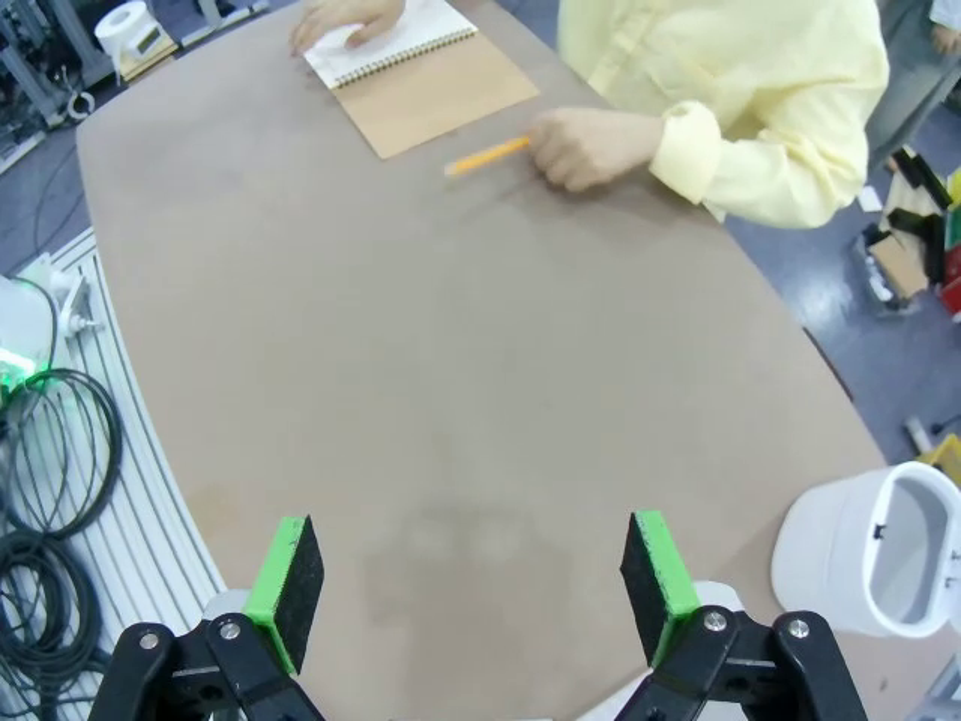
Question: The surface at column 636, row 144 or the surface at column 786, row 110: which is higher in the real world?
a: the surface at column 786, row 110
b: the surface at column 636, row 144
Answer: a

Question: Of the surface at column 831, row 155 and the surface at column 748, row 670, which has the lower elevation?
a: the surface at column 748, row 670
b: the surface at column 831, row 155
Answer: b

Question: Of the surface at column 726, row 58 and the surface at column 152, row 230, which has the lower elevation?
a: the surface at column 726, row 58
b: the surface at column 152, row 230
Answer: b

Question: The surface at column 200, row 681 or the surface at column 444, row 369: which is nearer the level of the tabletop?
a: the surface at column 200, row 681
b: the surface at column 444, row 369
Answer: b

